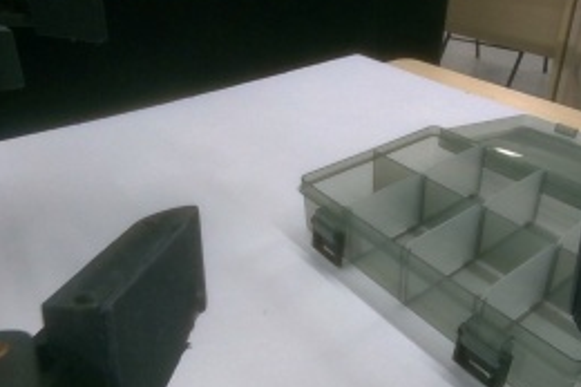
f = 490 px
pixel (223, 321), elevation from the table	0.0in.
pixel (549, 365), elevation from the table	1.3in.
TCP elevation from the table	5.2in.
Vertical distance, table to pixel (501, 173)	0.9in.
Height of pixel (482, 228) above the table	1.0in.
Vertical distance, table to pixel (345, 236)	1.0in.
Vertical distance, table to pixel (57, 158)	0.0in.
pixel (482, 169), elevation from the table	0.9in.
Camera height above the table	7.8in.
